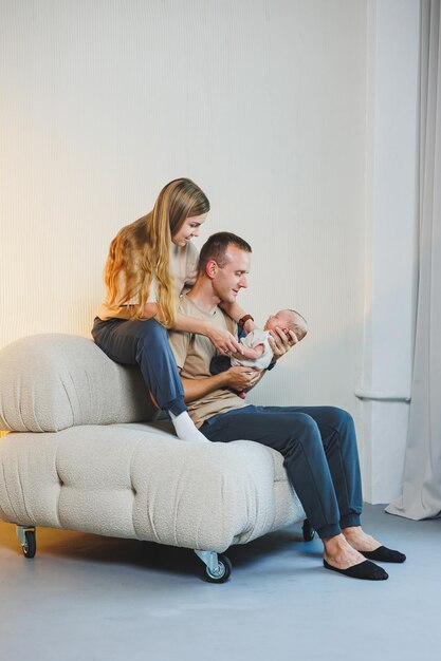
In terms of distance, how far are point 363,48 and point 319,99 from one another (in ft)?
0.90

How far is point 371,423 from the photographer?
143 inches

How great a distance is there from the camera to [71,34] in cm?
342

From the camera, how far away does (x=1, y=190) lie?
3369mm

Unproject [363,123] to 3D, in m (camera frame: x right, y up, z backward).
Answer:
(0.58, 0.85, -3.70)

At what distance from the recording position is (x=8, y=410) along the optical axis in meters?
2.70

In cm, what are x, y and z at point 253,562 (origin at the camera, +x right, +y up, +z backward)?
(10, -68, -264)

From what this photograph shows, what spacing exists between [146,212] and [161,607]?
1700mm

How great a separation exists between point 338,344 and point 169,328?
3.71 ft

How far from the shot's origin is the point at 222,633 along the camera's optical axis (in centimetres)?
203

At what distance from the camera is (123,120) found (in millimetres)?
3455

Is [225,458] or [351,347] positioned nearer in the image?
[225,458]

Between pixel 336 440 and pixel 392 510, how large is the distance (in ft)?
2.70

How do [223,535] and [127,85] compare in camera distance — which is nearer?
[223,535]

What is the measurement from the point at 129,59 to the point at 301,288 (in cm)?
113

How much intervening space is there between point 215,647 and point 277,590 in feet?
1.46

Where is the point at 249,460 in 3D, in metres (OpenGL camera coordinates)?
(0.08, -0.35, -2.43)

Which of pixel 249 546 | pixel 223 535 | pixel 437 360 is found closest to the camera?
pixel 223 535

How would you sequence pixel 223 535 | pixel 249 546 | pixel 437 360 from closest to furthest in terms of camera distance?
pixel 223 535 < pixel 249 546 < pixel 437 360

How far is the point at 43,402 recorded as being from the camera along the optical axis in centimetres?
264

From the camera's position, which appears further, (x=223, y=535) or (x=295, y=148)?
(x=295, y=148)

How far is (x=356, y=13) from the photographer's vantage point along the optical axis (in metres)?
3.68

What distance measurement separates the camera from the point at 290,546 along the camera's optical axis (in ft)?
9.35
